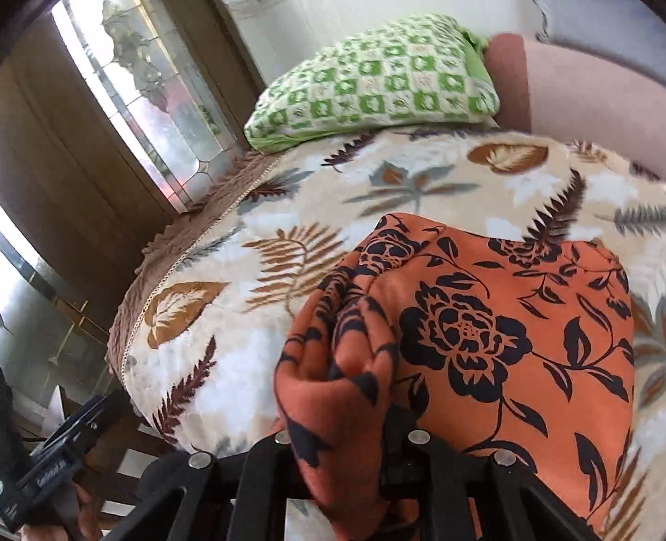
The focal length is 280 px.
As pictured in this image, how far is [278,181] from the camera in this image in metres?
0.484

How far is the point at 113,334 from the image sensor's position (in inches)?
14.91

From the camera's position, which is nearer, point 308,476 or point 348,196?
point 308,476

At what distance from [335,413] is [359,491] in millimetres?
25

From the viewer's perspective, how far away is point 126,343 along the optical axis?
340 millimetres

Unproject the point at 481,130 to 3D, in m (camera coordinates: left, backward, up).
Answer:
(-0.252, -0.407, 0.256)

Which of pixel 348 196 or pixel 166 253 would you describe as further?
pixel 166 253

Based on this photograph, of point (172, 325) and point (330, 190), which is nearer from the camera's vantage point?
point (172, 325)

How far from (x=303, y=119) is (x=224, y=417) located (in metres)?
0.522

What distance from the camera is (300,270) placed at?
0.291 meters

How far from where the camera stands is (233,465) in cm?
6.6

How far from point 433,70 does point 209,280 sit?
48.1 centimetres

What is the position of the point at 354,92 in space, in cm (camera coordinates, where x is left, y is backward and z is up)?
(-3.4, -44.6, 32.9)

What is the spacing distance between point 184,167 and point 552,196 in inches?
40.66

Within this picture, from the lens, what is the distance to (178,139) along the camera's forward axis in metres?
0.814

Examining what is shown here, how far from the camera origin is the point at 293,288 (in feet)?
0.889

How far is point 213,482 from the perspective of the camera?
2.19 inches

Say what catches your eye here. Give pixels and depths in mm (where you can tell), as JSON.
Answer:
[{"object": "pink bolster", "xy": [596, 98]}, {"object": "leaf-patterned blanket", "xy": [435, 185], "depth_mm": 335}, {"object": "orange floral garment", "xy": [504, 333]}]
